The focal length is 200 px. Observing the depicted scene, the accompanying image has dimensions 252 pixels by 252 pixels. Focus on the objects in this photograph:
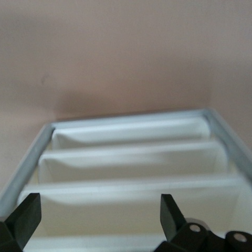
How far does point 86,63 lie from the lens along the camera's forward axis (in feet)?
1.011

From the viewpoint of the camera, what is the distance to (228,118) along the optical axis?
35.4 cm

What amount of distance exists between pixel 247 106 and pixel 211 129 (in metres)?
0.083

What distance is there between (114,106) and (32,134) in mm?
169

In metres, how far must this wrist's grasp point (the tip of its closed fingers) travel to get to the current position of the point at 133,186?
0.065

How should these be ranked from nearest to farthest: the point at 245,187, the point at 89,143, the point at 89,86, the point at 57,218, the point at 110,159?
the point at 245,187
the point at 57,218
the point at 110,159
the point at 89,86
the point at 89,143

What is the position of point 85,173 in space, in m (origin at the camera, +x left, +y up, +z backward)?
(0.061, -0.072, -0.305)

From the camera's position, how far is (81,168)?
30.0 centimetres

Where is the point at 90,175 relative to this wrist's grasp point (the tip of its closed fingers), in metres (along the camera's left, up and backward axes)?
(0.034, -0.012, -0.144)

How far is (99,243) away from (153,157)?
145mm

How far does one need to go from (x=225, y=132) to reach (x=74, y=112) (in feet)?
0.780

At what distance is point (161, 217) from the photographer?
0.150 metres

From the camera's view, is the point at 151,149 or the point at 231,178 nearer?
the point at 231,178

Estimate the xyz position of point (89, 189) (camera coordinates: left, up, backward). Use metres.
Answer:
(0.041, -0.070, -0.223)

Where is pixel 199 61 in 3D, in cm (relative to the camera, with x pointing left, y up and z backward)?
(-10.8, 9.4, -30.6)

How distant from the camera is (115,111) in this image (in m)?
0.350

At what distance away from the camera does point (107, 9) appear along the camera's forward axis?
271 millimetres

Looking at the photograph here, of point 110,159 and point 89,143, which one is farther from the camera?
point 89,143

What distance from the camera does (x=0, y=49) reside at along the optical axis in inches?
11.71

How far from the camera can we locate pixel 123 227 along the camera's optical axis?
267 mm

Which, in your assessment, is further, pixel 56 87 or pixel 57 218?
pixel 56 87

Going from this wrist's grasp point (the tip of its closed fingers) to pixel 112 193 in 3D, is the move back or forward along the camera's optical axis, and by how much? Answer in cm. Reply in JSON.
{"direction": "forward", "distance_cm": 6.3}

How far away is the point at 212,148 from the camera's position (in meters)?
0.278

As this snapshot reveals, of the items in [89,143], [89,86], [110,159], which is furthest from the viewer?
[89,143]

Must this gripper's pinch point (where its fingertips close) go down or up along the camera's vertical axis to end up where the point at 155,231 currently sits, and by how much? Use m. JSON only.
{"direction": "down", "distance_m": 0.078}

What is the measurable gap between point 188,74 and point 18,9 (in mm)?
259

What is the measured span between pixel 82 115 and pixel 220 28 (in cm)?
24.5
